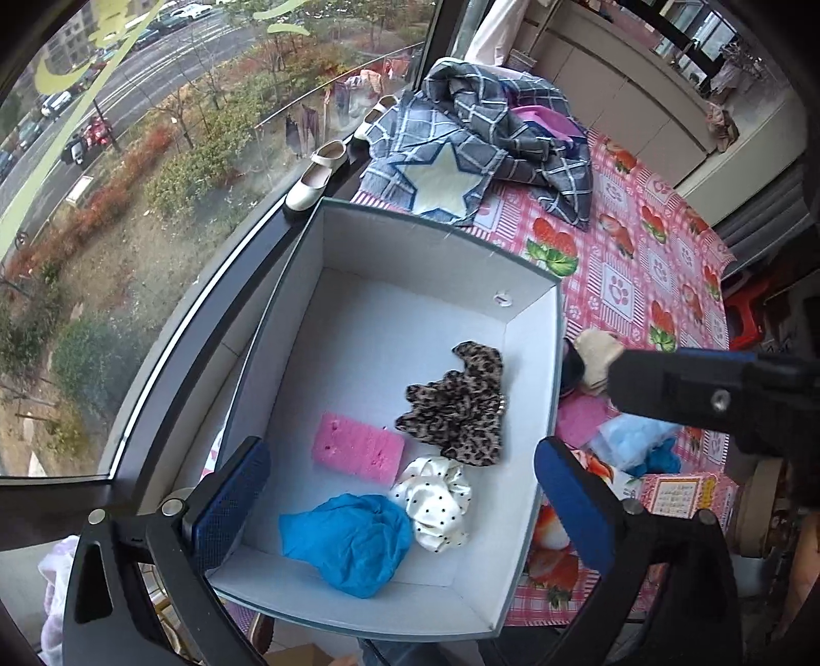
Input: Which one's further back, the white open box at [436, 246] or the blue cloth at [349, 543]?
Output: white open box
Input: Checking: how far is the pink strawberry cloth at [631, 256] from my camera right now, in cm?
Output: 40.9
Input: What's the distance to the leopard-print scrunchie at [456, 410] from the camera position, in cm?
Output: 25.9
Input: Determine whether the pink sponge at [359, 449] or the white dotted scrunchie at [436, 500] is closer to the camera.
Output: white dotted scrunchie
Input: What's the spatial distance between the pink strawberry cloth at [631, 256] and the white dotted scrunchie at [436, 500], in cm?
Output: 48.7
